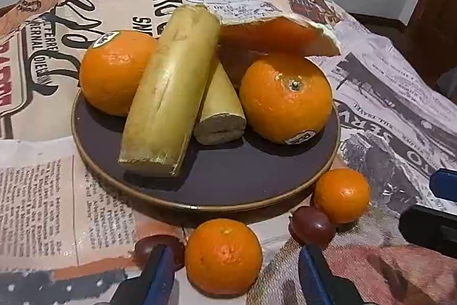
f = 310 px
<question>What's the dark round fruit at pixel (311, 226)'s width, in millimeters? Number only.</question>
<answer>26</answer>
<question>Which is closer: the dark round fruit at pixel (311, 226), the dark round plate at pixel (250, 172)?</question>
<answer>dark round fruit</answer>
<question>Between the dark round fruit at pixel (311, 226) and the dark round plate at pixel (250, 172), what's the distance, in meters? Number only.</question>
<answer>0.053</answer>
